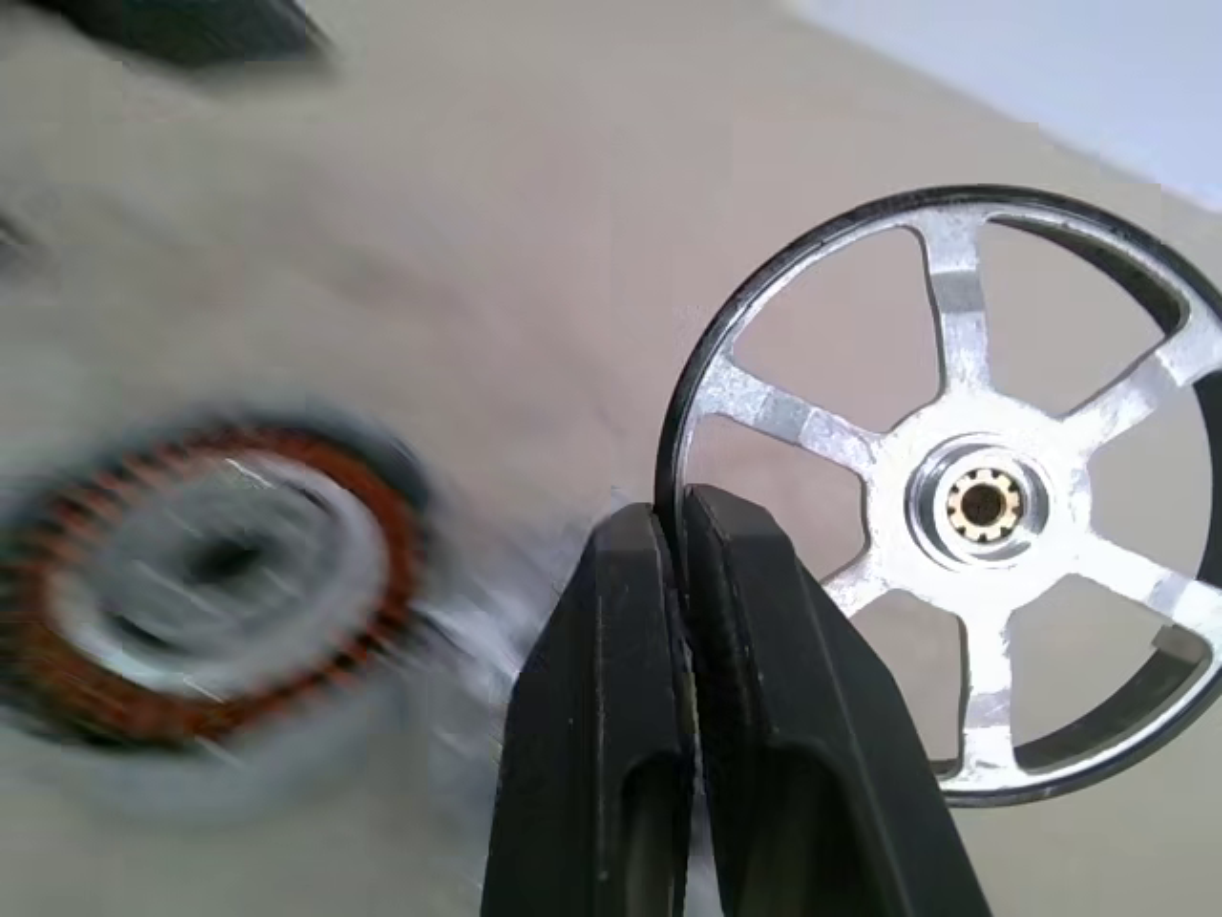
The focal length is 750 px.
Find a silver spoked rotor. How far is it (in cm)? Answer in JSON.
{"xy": [978, 482], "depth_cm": 9.4}
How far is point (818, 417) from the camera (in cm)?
9.7
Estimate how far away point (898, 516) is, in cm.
9.5
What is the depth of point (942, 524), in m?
0.094
